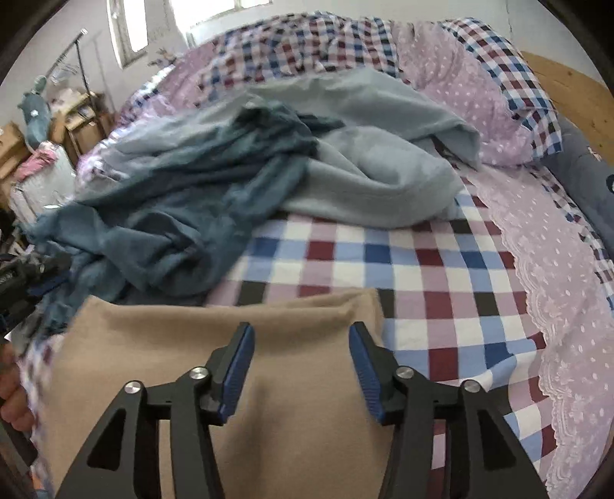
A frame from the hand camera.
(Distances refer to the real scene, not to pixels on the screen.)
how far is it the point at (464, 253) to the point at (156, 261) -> Best guess: 11.1 inches.
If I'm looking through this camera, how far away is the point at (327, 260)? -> The point at (327, 260) sits about 7.7 inches away.
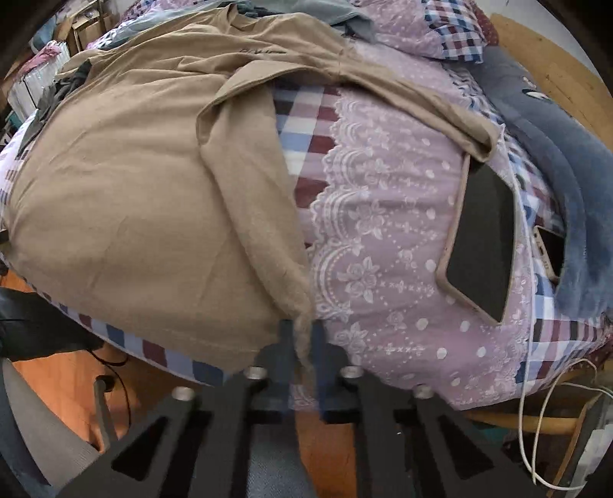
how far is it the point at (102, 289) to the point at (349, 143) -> Best guess: 9.7 inches.
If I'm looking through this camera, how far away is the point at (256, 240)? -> The point at (256, 240) sits about 5.3 inches away.
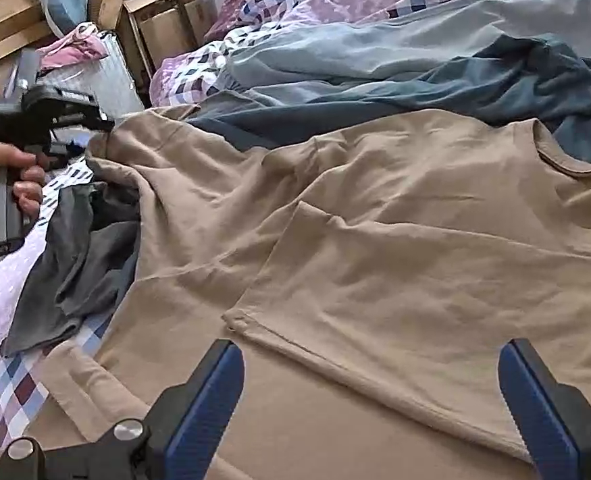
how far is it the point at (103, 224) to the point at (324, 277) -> Best guess: 10.0 inches.
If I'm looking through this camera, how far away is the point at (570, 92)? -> The point at (570, 92) sits about 11.2 inches away.
